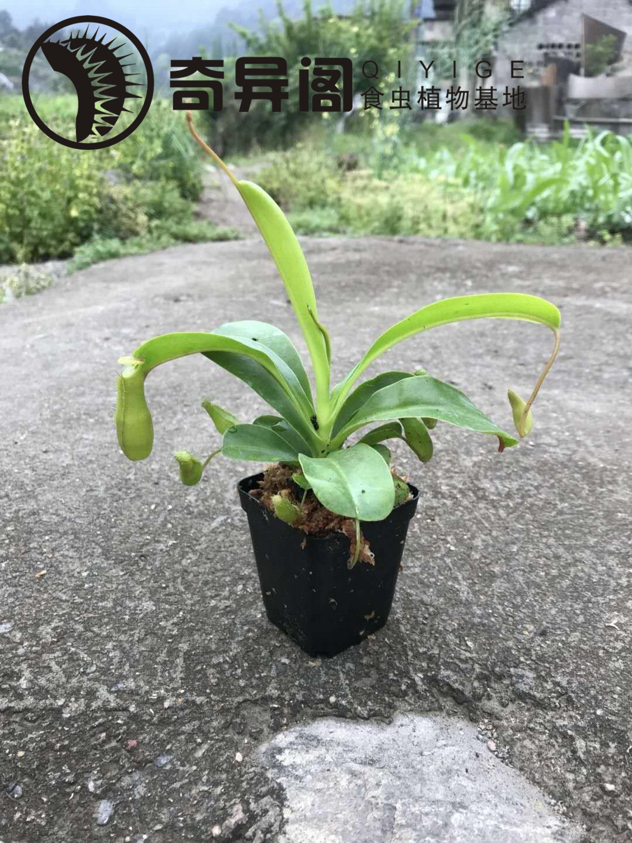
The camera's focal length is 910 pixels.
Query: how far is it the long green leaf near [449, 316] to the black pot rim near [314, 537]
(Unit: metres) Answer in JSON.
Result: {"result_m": 0.126}
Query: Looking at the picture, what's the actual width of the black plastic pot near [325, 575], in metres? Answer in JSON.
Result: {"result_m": 0.077}
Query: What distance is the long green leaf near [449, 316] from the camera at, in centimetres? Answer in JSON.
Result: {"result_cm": 43.5}
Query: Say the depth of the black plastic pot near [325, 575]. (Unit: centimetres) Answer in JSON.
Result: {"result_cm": 45.9}
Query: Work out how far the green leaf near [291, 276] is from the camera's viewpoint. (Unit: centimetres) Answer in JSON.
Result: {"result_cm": 45.2}
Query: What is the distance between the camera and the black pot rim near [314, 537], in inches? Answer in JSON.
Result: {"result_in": 17.7}
